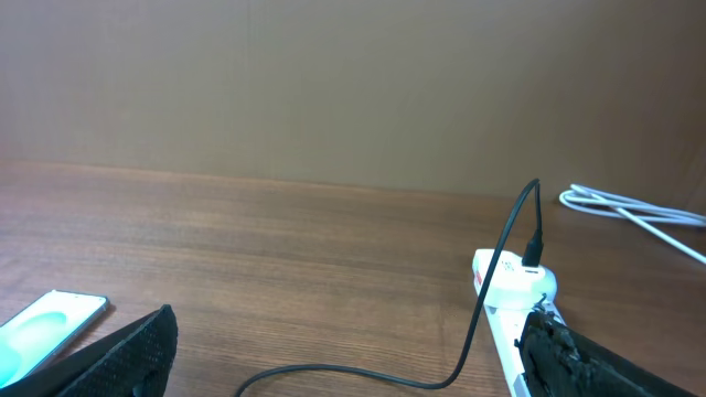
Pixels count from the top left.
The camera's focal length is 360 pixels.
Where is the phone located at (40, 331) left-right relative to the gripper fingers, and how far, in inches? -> 10.6in left, more or less.
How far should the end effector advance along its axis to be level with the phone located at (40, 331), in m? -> The phone located at (40, 331) is 0.159m ahead.
